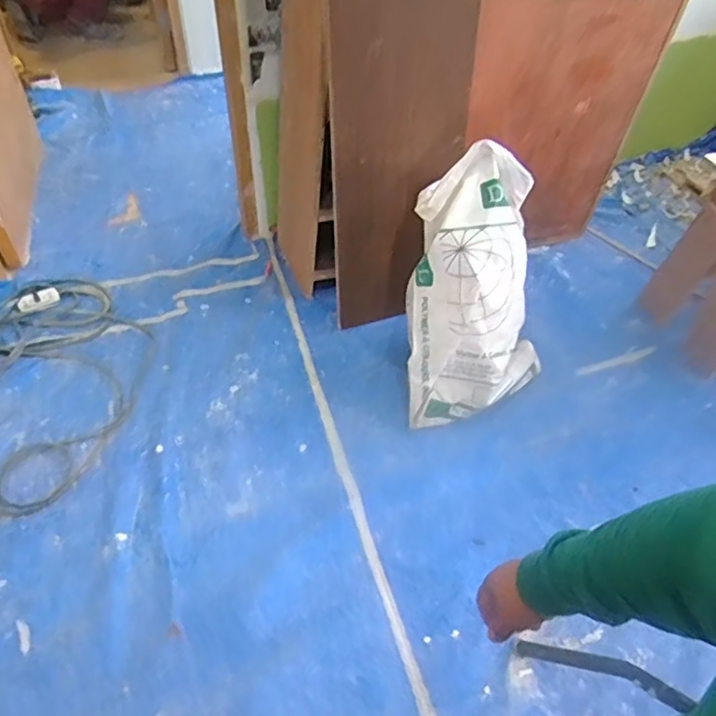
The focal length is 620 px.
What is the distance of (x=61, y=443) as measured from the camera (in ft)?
5.517

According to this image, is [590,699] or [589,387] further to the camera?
[589,387]

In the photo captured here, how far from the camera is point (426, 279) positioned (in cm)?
163.7

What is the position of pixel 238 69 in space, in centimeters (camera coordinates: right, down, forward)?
(-35.6, -86.2, 185.5)

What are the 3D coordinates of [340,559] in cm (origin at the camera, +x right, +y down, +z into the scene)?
(-4.1, 48.3, 149.0)

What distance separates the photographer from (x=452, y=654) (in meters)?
1.343

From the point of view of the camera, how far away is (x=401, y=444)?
1720mm

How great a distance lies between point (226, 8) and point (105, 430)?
1.229 metres

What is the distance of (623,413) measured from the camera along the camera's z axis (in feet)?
6.087

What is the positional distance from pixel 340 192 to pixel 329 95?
0.836 feet

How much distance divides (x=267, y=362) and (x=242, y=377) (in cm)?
8.7

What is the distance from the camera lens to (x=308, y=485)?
1625mm

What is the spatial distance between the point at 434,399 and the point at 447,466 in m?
0.187

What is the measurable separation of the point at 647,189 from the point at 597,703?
79.90 inches

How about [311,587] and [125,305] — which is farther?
[125,305]

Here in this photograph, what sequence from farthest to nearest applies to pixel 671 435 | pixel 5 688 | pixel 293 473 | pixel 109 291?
pixel 109 291
pixel 671 435
pixel 293 473
pixel 5 688

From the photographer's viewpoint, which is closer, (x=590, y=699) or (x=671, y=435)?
(x=590, y=699)

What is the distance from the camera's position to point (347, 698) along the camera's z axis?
4.196 ft

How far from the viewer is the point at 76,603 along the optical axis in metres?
1.398

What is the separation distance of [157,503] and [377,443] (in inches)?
23.43

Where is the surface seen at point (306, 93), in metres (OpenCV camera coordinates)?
(-0.135, -0.695, 1.632)

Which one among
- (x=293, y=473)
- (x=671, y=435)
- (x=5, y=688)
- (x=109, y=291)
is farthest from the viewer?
(x=109, y=291)

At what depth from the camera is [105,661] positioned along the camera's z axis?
4.333 feet
